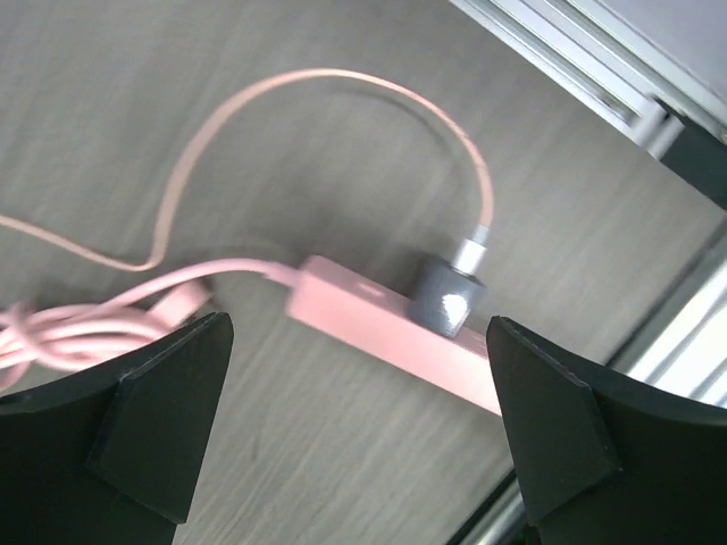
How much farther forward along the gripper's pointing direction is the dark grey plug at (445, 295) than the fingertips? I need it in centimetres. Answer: 5.6 centimetres.
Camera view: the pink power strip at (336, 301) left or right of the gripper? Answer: Left.
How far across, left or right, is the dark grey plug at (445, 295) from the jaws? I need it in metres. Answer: 0.044 metres right.
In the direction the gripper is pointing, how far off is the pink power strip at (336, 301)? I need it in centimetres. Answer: 5.4 centimetres.
